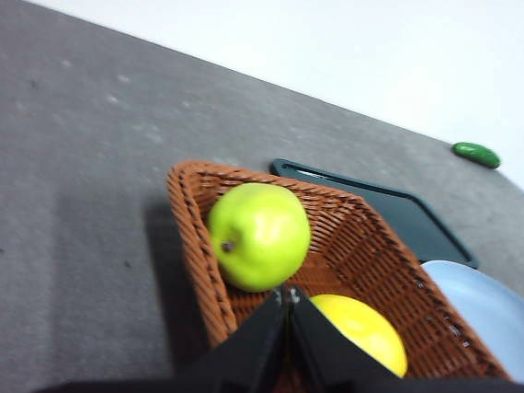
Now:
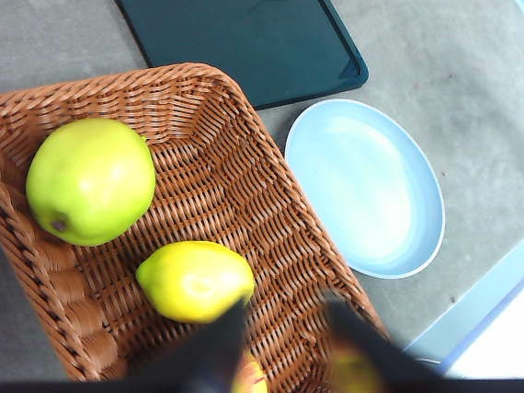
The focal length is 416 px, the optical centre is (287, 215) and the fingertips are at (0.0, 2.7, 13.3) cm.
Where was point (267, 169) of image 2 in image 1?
[407, 275]
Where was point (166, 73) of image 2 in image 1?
[317, 188]
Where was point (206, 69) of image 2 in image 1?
[349, 193]
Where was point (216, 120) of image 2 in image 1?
[353, 238]
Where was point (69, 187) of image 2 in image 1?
[251, 208]
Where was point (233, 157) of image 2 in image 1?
[367, 269]
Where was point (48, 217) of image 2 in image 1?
[221, 237]
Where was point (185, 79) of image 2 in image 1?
[331, 197]
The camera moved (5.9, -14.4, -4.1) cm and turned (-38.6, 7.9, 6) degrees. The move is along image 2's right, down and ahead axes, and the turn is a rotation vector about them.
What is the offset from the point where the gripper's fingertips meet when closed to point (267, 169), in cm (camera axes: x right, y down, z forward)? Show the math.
Match in image 1: (407, 275)
Lens distortion: small
Corrected for the turn = (407, 275) rotated by (38.6, -7.9, -6) degrees = (348, -38)
Disparity in y = -38 - 169 = -207 px
Pixels from centre = -38 - 215 = -253 px
Depth = (focal length * move down - pixels from centre * move ahead) / disparity = (416 * (-14.4) - (-253) * (-4.1)) / (-207) = (-5990.4 - 1037.3) / (-207) = -7027.7 / (-207) = 34.0 cm
Right of the camera = (x - centre x) * depth / focal length = (267 - 287) * 34.0 / 416 = -1.6 cm
Down from the camera = (y - centre y) * depth / focal length = (169 - 215) * 34.0 / 416 = -3.8 cm
Offset = (right, down, depth) - fingertips = (-1.6, -3.8, 34.0) - (0.0, 2.7, 13.3) = (-1.6, -6.5, 20.7) cm
Between the fingers? no
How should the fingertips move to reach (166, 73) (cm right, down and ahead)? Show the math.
Match in image 1: (317, 188)
Lens distortion: small
Corrected for the turn = (317, 188) rotated by (38.6, -7.9, -6) degrees = (235, -165)
Disparity in y = -165 - 73 = -238 px
Pixels from centre = -165 - 215 = -380 px
Depth = (focal length * move down - pixels from centre * move ahead) / disparity = (416 * (-14.4) - (-380) * (-4.1)) / (-238) = (-5990.4 - 1558) / (-238) = -7548.4 / (-238) = 31.7 cm
Right of the camera ~ -9.1 cm
Down from the camera ~ -10.7 cm
Offset = (right, down, depth) - fingertips = (-9.1, -10.7, 31.7) - (0.0, 2.7, 13.3) = (-9.1, -13.4, 18.4) cm
Between the fingers? no
